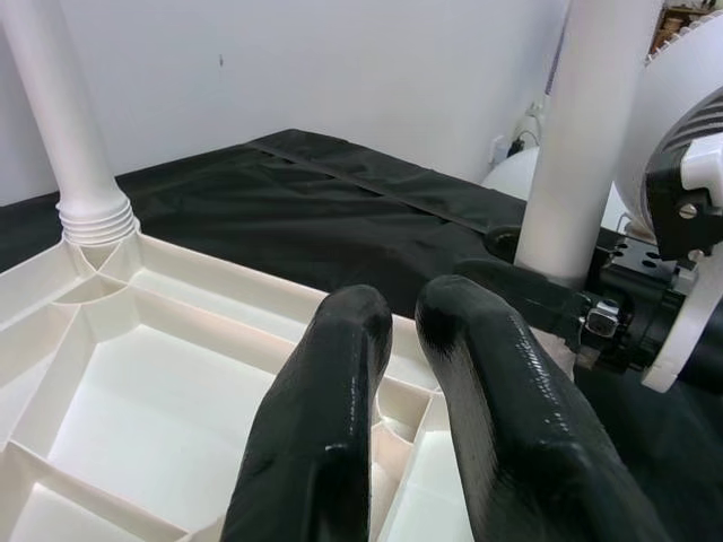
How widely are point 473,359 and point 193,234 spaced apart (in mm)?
414

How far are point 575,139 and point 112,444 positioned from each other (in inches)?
10.81

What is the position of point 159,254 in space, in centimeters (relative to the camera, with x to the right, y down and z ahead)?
(-15.9, -1.1, 34.4)

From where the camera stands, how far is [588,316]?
193 mm

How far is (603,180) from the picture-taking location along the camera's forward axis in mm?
198

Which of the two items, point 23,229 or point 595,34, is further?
point 23,229

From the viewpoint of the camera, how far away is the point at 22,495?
0.684ft

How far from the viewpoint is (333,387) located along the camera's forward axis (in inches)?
2.46

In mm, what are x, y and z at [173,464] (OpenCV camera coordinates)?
(-100, 101, 231)

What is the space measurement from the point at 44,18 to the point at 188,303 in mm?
194

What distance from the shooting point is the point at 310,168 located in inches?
23.60

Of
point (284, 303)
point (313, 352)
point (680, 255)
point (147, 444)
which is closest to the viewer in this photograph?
point (313, 352)

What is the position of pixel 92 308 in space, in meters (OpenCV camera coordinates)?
(-0.182, 0.026, 0.296)

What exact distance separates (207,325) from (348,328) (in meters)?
0.261

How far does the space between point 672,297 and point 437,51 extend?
78.8cm

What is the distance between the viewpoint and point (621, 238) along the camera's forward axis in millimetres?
219

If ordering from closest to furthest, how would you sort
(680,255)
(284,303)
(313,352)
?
1. (313,352)
2. (680,255)
3. (284,303)

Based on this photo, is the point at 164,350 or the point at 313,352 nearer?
the point at 313,352

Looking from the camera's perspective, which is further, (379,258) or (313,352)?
(379,258)

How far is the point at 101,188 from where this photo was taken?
305 millimetres

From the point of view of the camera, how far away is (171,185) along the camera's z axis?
50.1 centimetres

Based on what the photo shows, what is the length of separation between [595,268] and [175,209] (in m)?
0.404

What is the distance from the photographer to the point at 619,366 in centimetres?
20.3
